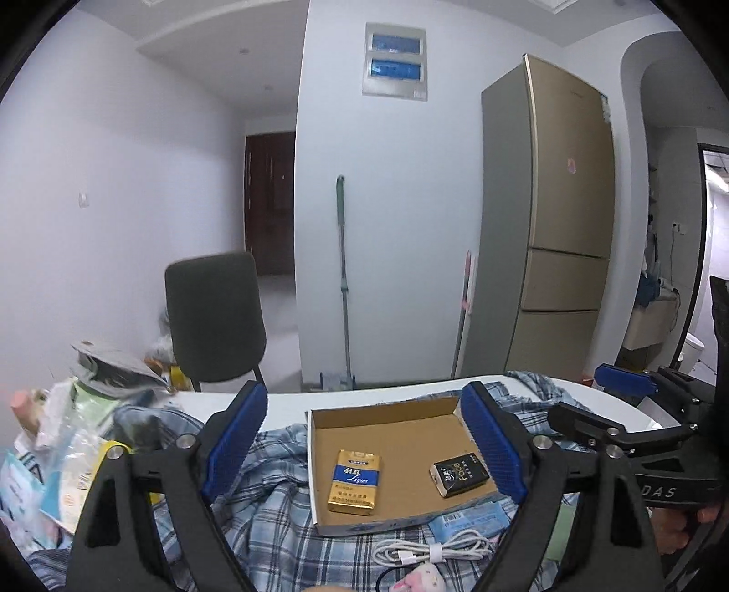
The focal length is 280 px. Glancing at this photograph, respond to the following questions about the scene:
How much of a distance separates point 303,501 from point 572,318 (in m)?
1.27

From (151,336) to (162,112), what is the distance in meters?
1.85

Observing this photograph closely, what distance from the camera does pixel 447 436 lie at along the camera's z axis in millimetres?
383

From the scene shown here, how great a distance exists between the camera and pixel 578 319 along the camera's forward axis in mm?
1017

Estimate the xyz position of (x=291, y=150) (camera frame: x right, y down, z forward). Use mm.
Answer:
(-1031, -2228, 3427)

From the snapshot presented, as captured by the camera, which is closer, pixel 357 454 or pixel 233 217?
pixel 357 454

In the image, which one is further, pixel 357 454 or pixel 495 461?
pixel 357 454

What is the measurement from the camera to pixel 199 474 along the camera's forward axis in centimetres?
6.4

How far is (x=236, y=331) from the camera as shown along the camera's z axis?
3.368ft

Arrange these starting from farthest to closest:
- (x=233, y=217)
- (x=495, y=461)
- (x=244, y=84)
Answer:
(x=233, y=217) → (x=244, y=84) → (x=495, y=461)

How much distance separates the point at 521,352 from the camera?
1.05m

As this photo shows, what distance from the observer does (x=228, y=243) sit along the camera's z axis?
3323 mm

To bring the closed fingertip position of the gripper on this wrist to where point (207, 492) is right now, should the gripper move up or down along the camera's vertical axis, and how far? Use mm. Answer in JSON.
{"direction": "down", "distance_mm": 20}

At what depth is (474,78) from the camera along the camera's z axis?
41.44 inches

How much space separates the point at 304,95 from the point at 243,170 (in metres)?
3.00

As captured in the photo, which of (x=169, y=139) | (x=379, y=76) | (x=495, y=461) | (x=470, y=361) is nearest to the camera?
(x=495, y=461)

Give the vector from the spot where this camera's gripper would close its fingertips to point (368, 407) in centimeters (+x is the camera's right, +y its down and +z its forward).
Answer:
(0.7, 11.3, 26.4)

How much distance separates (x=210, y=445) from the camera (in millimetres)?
74

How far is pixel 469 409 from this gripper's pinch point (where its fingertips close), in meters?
0.05

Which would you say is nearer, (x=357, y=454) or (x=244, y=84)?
(x=357, y=454)

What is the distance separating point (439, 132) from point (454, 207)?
0.41 meters

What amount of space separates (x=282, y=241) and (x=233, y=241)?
2.376 feet

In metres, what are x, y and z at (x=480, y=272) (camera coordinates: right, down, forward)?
(0.618, -0.186, 1.387)

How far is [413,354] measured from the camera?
5.234 ft

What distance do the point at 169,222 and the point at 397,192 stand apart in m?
1.96

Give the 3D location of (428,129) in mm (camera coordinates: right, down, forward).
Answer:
(321, -892, 1175)

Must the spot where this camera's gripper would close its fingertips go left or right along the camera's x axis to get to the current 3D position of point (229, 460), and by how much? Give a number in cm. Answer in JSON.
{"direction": "left", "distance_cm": 4.6}
